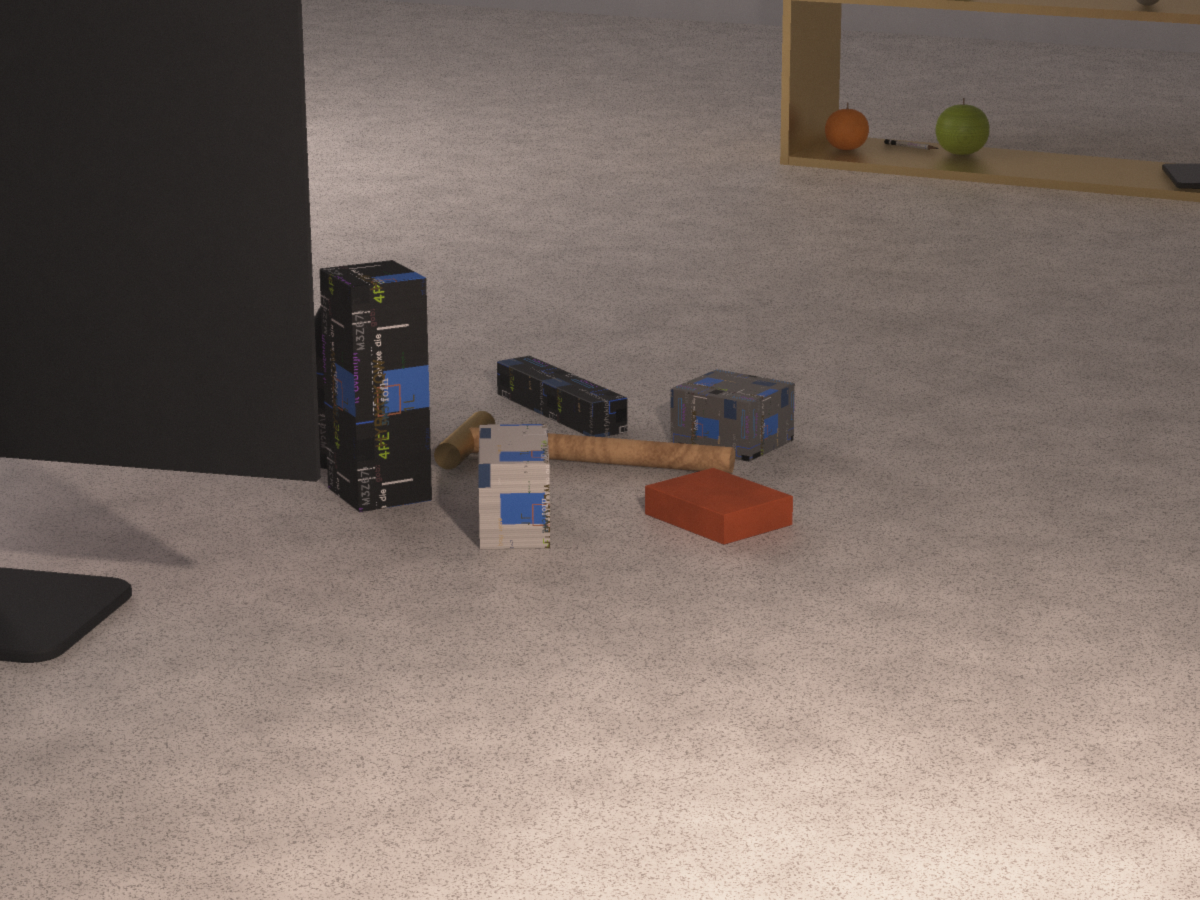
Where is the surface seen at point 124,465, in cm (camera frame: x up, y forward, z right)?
(-1.2, 192.5, -36.9)

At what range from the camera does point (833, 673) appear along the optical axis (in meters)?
1.881

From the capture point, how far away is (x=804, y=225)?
3389 mm

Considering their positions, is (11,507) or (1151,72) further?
(1151,72)

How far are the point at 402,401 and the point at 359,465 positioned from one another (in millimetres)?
69

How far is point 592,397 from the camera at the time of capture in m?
2.463

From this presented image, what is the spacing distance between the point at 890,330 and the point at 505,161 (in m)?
1.140

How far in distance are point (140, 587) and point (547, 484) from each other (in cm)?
35.4

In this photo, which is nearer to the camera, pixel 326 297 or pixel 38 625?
pixel 38 625

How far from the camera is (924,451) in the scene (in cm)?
241.1

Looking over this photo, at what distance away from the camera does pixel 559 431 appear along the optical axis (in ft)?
8.135

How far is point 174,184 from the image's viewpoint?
1.845 metres

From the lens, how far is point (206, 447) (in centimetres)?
190.3

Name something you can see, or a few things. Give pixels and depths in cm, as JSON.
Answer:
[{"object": "box", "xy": [719, 505], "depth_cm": 217.2}]

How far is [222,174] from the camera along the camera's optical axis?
183.3 cm

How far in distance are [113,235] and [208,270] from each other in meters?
0.079

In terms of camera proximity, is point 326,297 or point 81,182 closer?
point 81,182

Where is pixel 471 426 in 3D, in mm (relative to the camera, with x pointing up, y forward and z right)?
(23, 2410, -125)
